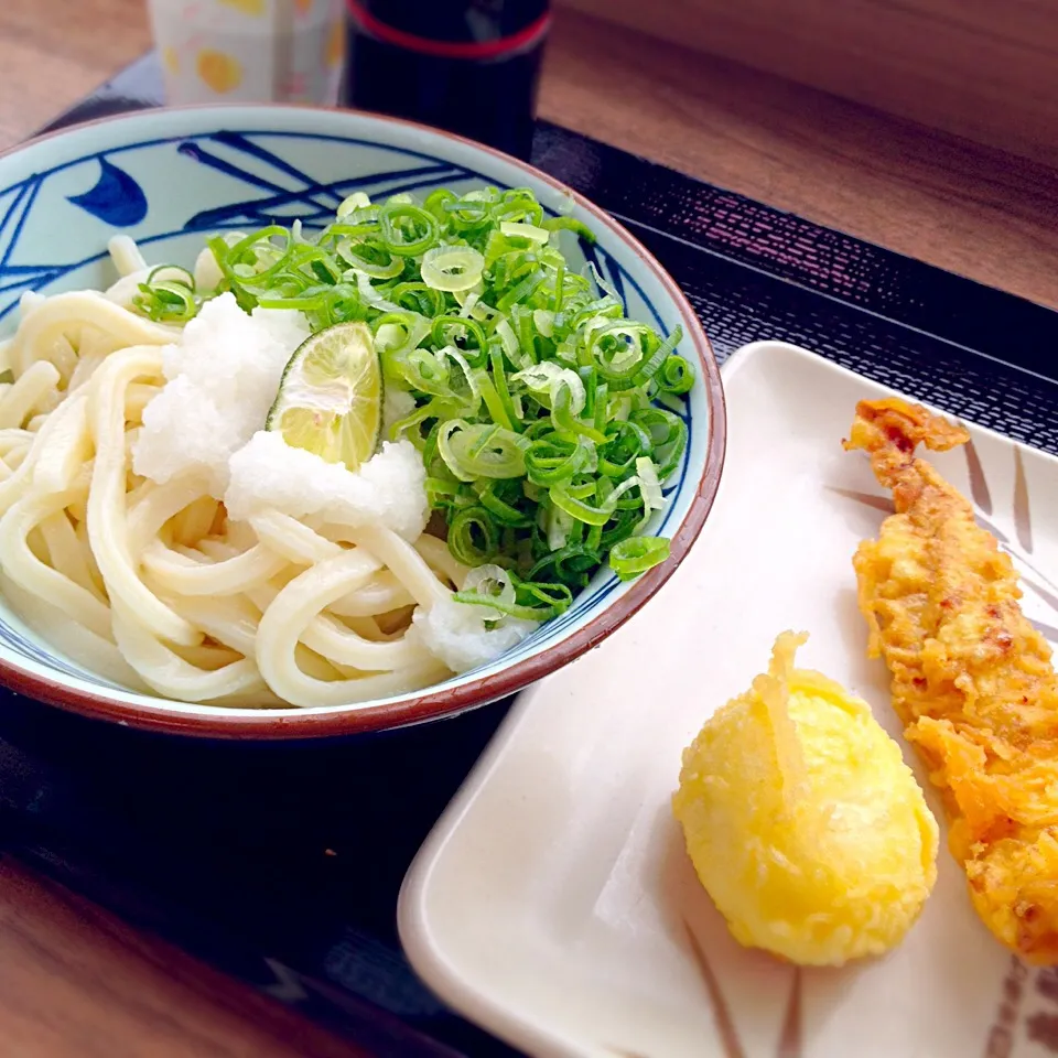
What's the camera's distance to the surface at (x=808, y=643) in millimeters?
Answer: 393
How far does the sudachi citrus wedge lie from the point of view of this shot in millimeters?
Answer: 341
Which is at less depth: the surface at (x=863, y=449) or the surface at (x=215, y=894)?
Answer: surface at (x=215, y=894)
